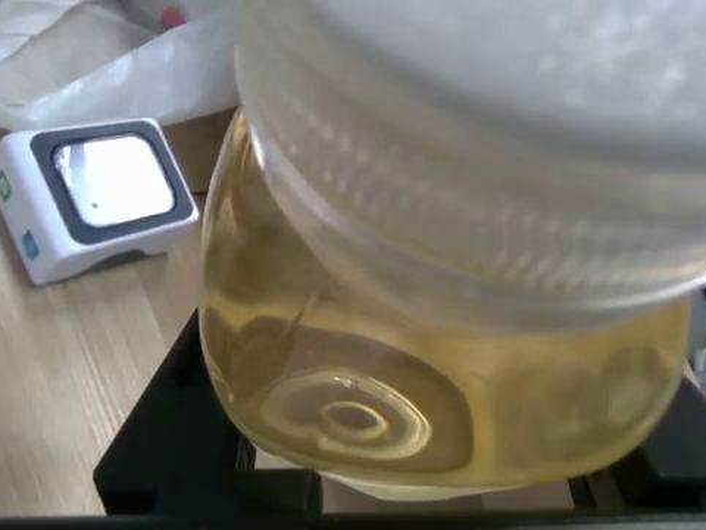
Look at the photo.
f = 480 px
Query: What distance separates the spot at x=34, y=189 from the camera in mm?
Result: ~314mm
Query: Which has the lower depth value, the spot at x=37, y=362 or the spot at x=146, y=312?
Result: the spot at x=37, y=362
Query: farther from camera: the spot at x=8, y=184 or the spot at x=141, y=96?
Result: the spot at x=141, y=96
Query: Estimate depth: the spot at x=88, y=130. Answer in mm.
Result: ~343mm
